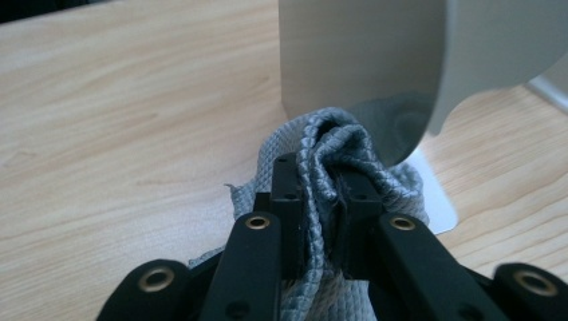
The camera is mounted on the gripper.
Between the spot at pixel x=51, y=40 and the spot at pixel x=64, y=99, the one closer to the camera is the spot at pixel x=64, y=99.
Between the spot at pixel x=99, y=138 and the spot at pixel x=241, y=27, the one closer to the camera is the spot at pixel x=99, y=138.
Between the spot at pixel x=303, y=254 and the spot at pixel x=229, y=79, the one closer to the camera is the spot at pixel x=303, y=254.
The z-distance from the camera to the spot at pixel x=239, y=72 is 25.9 cm.
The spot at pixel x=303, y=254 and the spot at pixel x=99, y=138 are 20.9 cm apart.
